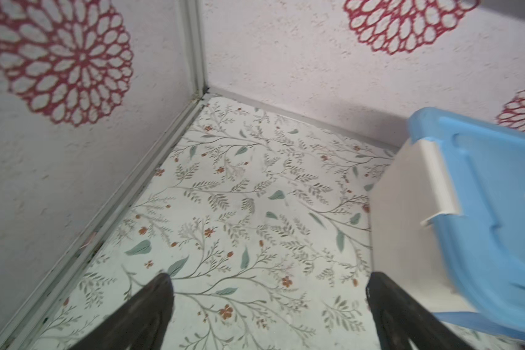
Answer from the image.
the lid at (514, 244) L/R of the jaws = right
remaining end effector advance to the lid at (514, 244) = 2.9 inches
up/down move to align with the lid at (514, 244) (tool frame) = 2.2 inches down
